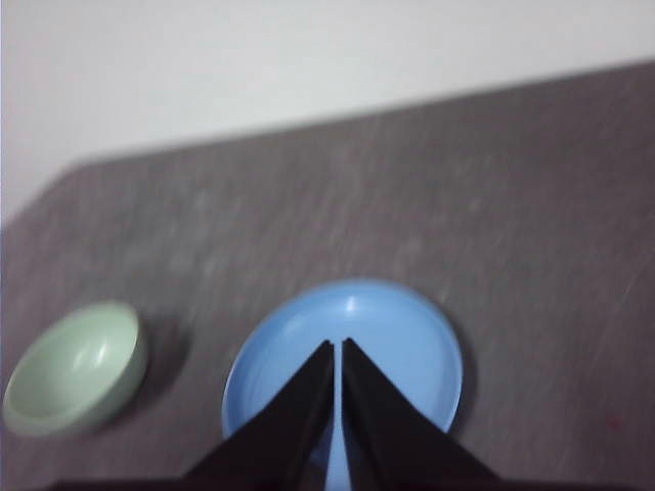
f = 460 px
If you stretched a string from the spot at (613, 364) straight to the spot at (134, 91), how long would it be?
0.824 m
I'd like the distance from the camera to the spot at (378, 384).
0.095 m
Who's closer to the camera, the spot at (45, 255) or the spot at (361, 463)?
the spot at (361, 463)
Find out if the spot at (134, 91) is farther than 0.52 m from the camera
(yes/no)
yes
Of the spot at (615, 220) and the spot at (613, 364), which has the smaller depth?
the spot at (613, 364)
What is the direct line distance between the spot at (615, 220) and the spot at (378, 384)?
0.437 m
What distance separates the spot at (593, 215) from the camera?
0.456 m
